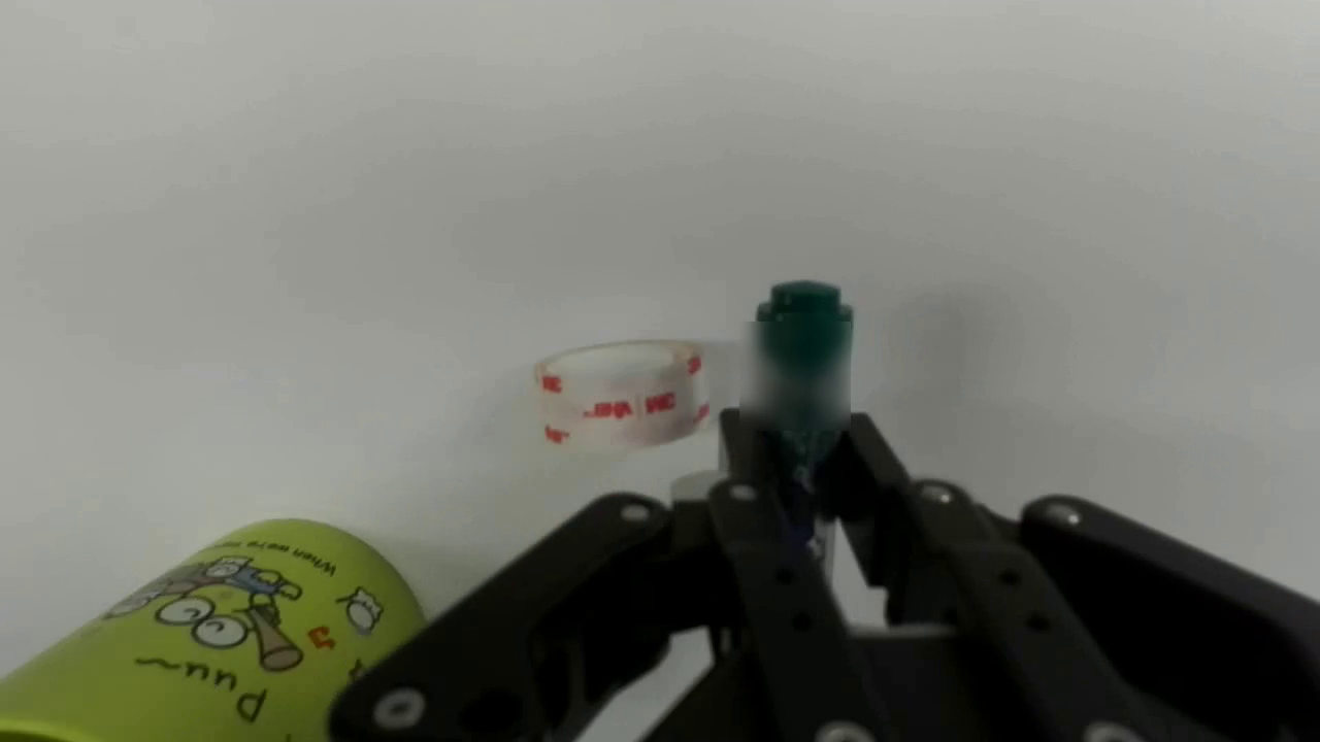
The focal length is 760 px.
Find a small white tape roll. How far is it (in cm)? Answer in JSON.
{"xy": [621, 390], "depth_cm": 17.6}
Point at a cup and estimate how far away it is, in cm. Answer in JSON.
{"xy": [222, 655], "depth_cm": 17.6}
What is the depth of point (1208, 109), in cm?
18.6
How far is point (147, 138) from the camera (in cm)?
21.0
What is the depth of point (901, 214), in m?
0.20
